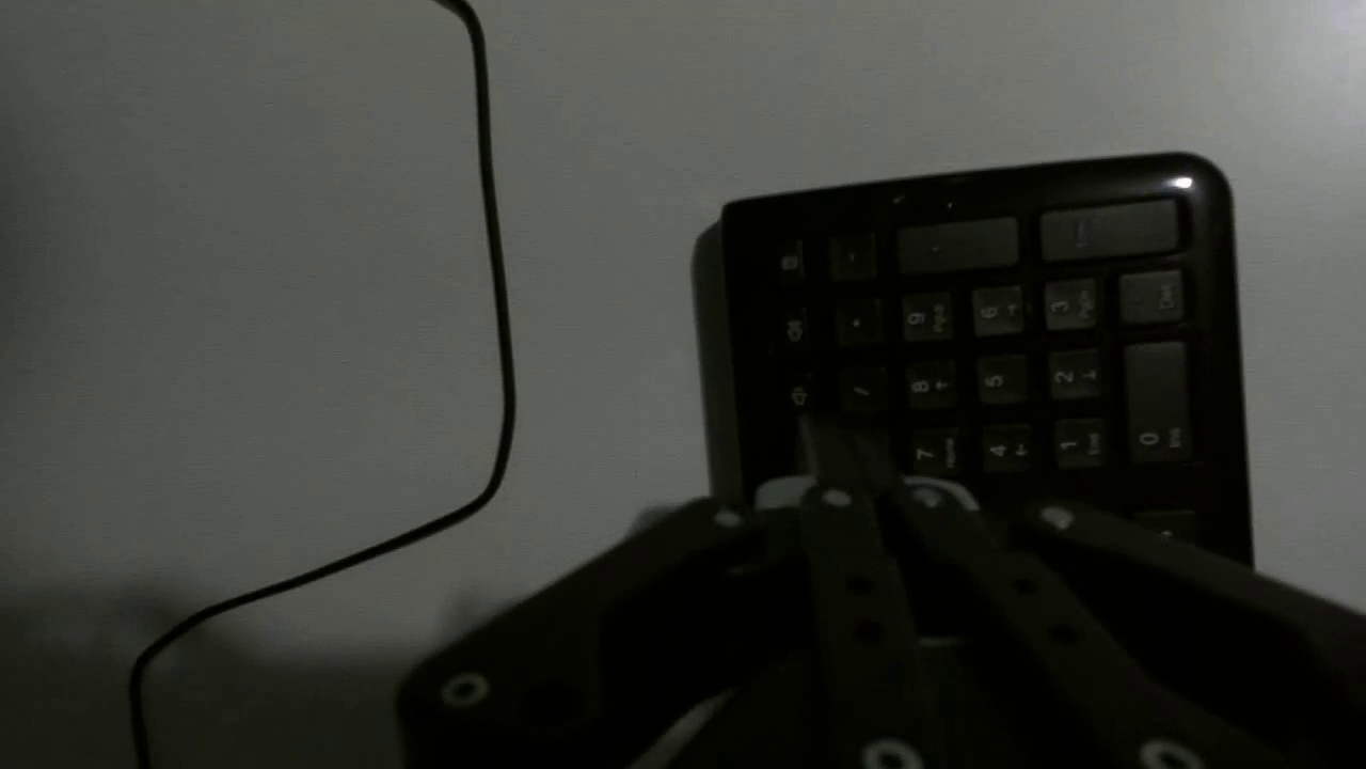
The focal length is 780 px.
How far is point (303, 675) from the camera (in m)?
0.302
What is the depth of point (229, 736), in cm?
31.2
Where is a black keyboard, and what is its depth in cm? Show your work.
Position in the image: (984, 308)
Endpoints: (736, 386), (1239, 356)
Span in pixels = sqrt((1239 - 736)**2 + (386 - 356)**2) = 504 px
Physical span ~ 13.6 cm
Distance from the camera = focal length * physical span / span in pixels = 780 * 13.6 / 504 = 21.0 cm
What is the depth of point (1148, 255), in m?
0.212
